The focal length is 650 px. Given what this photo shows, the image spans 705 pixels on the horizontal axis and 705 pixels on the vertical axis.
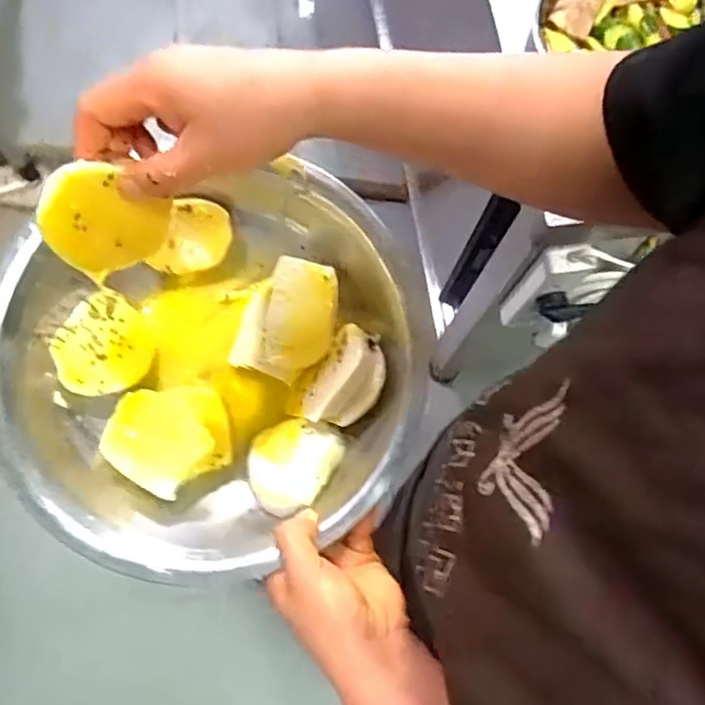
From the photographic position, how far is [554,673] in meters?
0.228

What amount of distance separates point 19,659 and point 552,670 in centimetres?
166.8

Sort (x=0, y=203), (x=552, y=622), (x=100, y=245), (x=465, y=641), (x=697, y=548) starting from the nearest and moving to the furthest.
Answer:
(x=697, y=548) < (x=552, y=622) < (x=465, y=641) < (x=100, y=245) < (x=0, y=203)

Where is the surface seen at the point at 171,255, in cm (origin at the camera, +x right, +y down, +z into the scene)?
(-13.0, -7.0, 46.6)

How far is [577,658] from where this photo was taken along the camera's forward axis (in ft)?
0.735

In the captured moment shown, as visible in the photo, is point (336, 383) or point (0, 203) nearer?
point (336, 383)

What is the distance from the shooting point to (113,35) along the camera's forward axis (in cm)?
171.5

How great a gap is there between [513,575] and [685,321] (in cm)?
12.1

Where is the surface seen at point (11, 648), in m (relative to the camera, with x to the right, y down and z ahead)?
(-0.808, 0.701, 1.520)

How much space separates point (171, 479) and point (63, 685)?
1.431m

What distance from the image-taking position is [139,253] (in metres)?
0.364

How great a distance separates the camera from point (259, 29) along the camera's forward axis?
164.2 centimetres

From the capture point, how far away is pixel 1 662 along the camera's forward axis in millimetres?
1502

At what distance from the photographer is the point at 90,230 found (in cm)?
34.1

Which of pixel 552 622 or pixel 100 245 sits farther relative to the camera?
pixel 100 245

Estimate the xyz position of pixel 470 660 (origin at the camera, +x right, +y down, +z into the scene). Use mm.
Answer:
(50, 129, 272)

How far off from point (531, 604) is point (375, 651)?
13.6 cm

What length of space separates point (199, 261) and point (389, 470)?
20.2 cm

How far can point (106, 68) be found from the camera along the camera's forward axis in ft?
5.709

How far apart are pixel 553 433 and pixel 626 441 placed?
0.040 m

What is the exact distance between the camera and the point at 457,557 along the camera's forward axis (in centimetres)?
31.1

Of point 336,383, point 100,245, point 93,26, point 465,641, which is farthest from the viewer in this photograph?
point 93,26

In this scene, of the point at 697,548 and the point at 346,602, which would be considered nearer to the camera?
the point at 697,548
